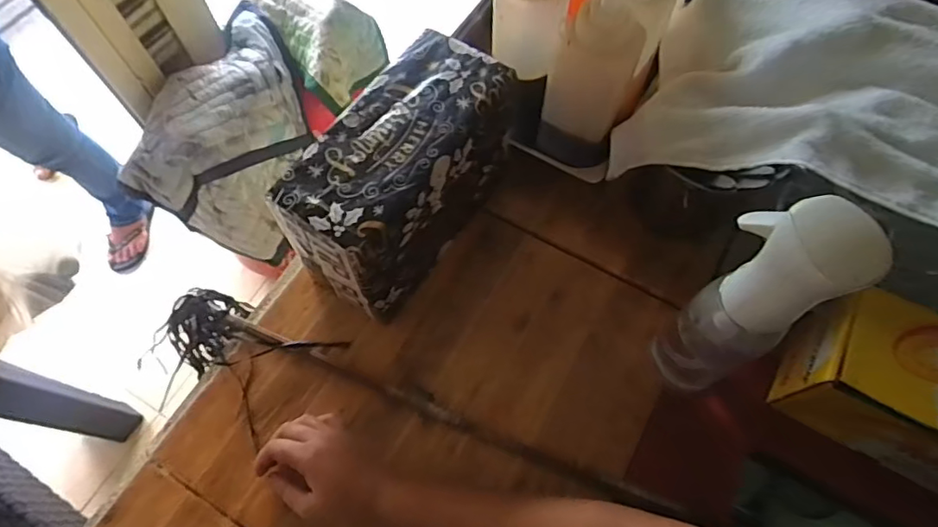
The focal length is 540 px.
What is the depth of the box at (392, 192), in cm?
53.1
